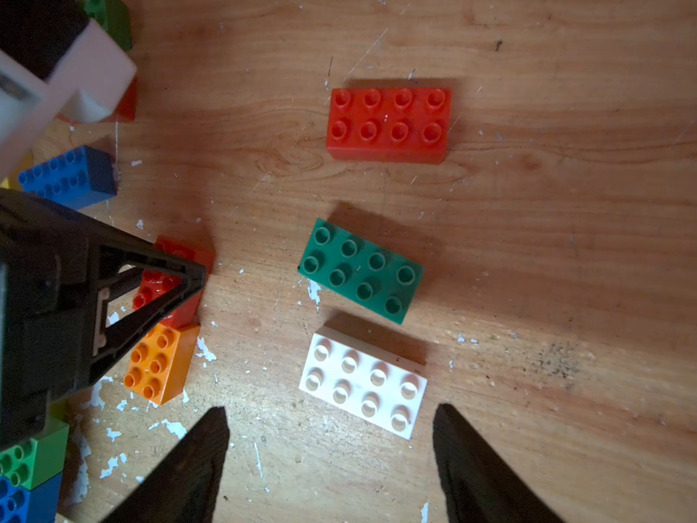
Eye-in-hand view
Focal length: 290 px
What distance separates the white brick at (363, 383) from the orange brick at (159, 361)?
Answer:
about 0.134 m
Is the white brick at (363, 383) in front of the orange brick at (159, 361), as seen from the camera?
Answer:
yes
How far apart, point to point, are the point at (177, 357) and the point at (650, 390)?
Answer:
about 0.262 m
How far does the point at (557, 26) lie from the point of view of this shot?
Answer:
about 0.158 m
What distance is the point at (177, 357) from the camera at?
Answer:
about 0.189 m
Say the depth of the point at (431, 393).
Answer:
about 0.171 m
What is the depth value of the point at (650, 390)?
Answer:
about 0.151 m
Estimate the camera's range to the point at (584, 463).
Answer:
about 0.157 m
